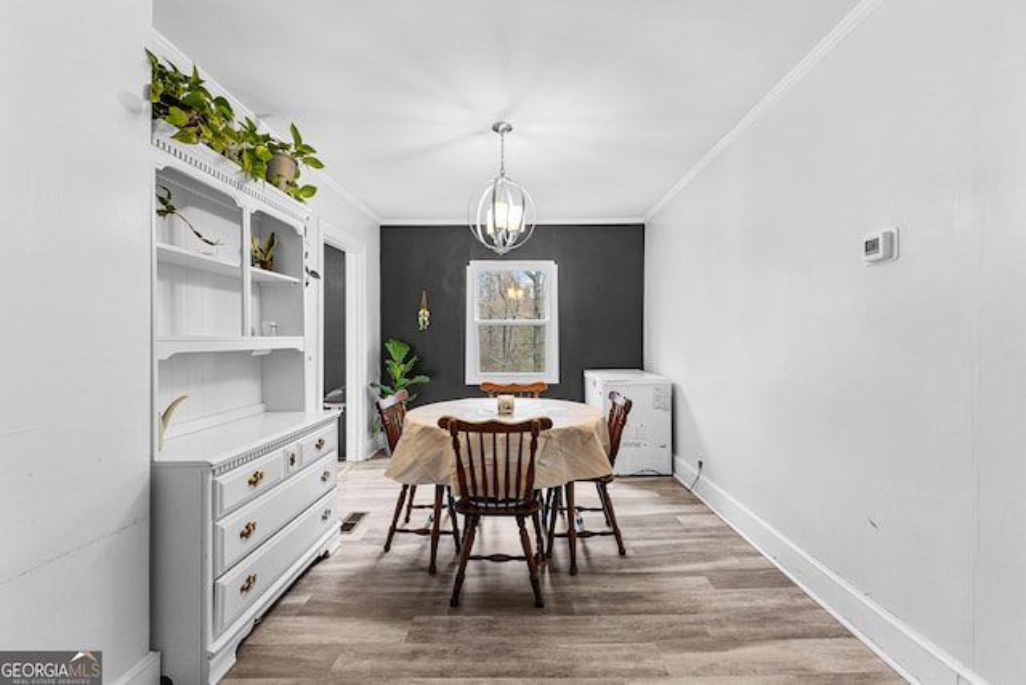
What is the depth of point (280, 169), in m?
2.896
